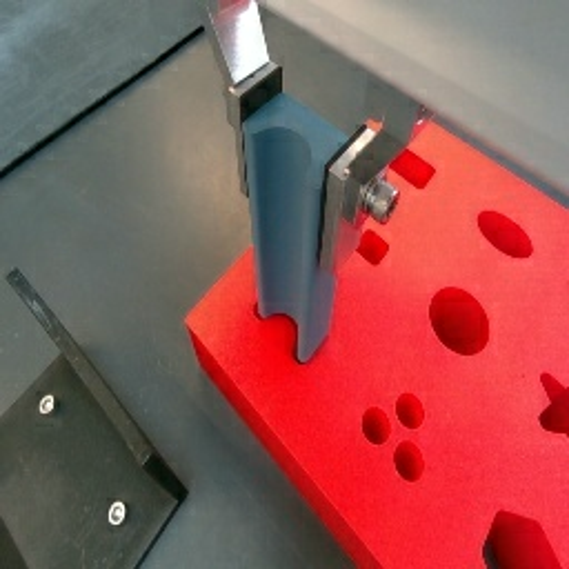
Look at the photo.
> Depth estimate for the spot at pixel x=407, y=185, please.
25.4 centimeters
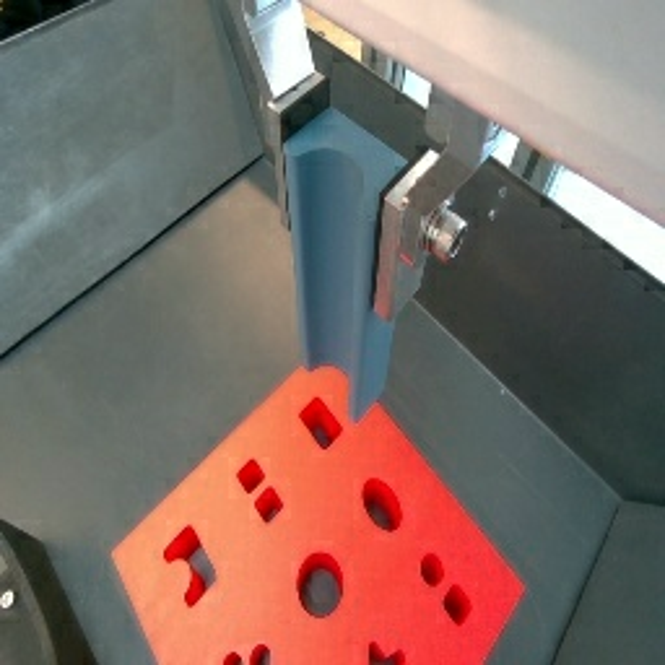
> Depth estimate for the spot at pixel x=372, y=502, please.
37.0 centimeters
